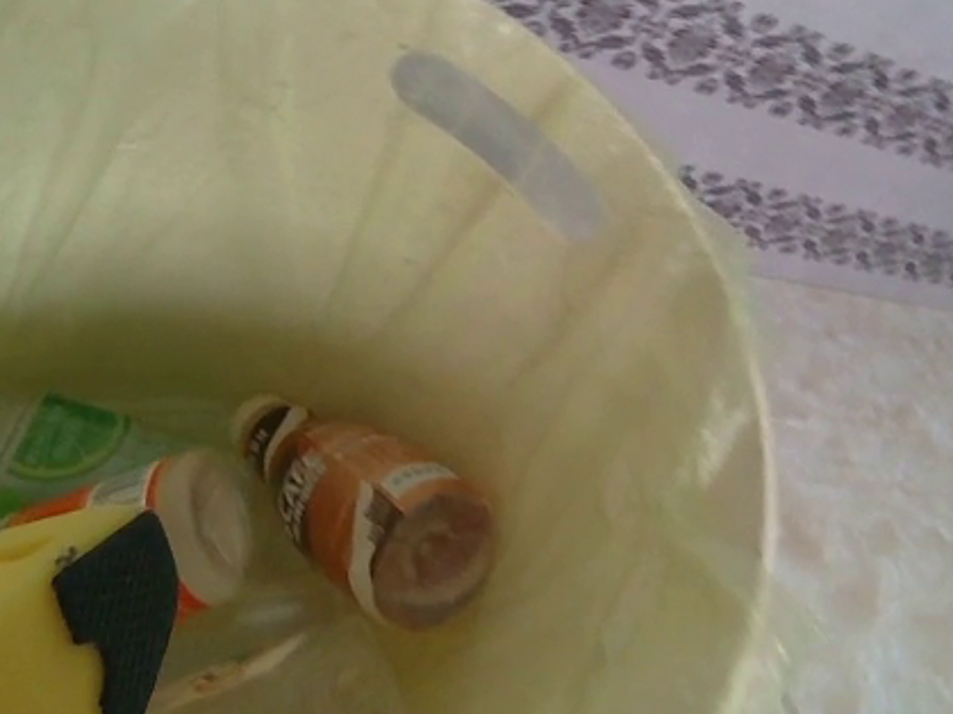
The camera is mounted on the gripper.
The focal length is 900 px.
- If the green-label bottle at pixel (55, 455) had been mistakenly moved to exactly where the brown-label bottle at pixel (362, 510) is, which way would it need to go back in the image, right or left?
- Left
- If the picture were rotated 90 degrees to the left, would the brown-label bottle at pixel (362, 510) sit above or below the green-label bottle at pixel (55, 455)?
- Above
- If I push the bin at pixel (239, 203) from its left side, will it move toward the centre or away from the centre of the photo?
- Toward the centre
